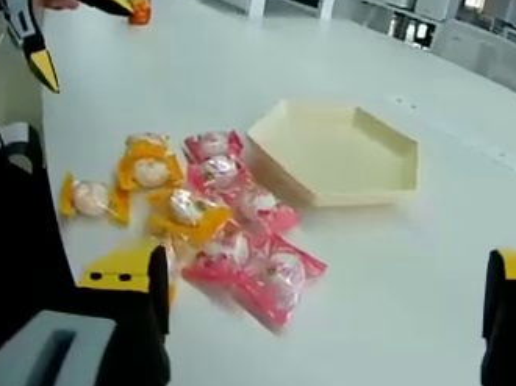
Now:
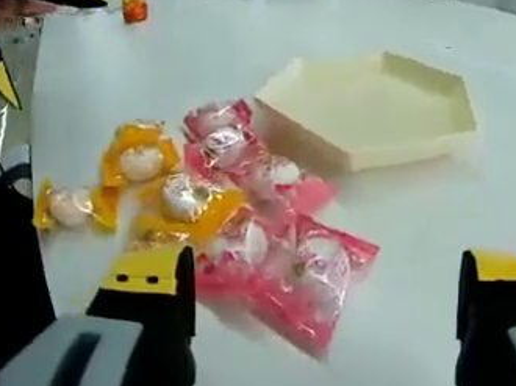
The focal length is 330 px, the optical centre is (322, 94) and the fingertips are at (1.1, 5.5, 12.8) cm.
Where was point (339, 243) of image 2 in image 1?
[299, 258]
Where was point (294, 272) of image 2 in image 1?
[267, 273]
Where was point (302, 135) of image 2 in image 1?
[281, 174]
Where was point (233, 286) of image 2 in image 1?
[224, 278]
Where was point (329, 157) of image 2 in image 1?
[299, 193]
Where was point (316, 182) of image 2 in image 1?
[288, 211]
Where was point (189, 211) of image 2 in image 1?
[191, 219]
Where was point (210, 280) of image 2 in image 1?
[205, 272]
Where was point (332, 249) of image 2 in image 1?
[294, 261]
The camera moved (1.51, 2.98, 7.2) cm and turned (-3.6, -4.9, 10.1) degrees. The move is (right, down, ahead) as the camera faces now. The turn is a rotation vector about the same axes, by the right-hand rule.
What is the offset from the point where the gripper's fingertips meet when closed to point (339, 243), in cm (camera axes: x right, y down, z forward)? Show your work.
Match in image 1: (299, 258)
Lens distortion: noticeable, but triangulation still works here
Corrected for the turn = (299, 258) rotated by (3.6, 4.9, -10.1) degrees = (354, 232)
Shift in x = 354 − 339 = 15 px
Pixels from centre = 354 − 322 = 32 px
Depth = (focal length × move right − pixels from centre × move ahead) / shift = (330 × 1.51 − 32 × 7.2) / 15 = (498.3 − 230.4) / 15 = 267.9 / 15 = 17.9 cm
Right of the camera ≈ 1.0 cm
Down from the camera ≈ 8.7 cm
Offset = (right, down, depth) − fingertips = (1.0, 8.7, 17.9) − (1.1, 5.5, 12.8) = (-0.1, 3.2, 5.1) cm
Between the fingers? no
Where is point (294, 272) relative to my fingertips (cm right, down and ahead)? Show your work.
Match in image 1: (267, 273)
Lens distortion: noticeable, but triangulation still works here
Corrected for the turn = (267, 273) rotated by (3.6, 4.9, -10.1) degrees = (326, 250)
Shift in x = 326 − 294 = 32 px
Pixels from centre = 326 − 322 = 4 px
Depth = (focal length × move right − pixels from centre × move ahead) / shift = (330 × 1.51 − 4 × 7.2) / 32 = (498.3 − 28.8) / 32 = 469.5 / 32 = 14.7 cm
Right of the camera ≈ -1.4 cm
Down from the camera ≈ 8.9 cm
Offset = (right, down, depth) − fingertips = (-1.4, 8.9, 14.7) − (1.1, 5.5, 12.8) = (-2.5, 3.4, 1.9) cm
Between the fingers? no
